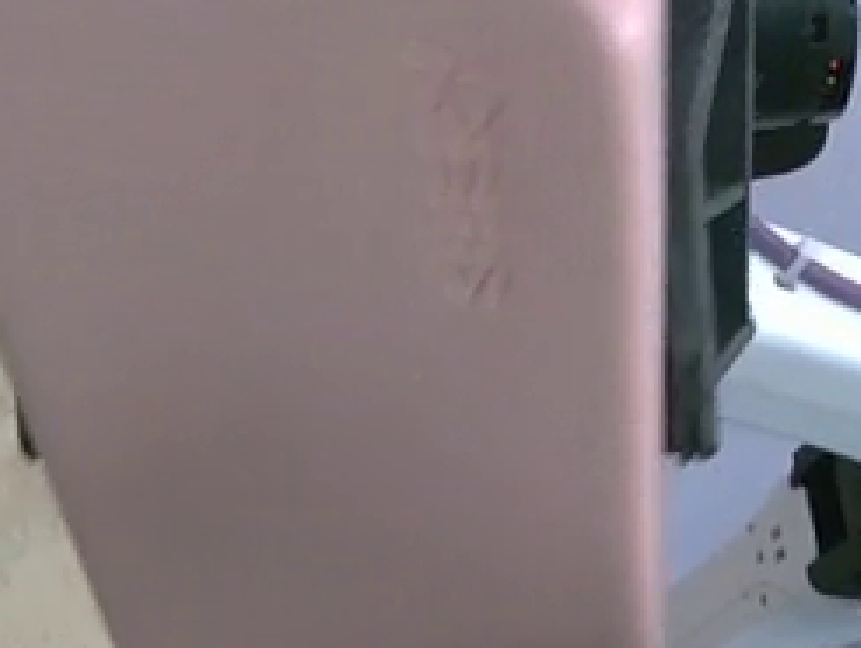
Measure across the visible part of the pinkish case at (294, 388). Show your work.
True size ≈ 6.5 cm
Edge pixels: (20, 387), (661, 391)
Apparent size = √((661 − 20)² + (391 − 387)²) = 641 px
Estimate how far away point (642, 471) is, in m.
0.136
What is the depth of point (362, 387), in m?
0.133
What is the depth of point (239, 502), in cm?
14.2
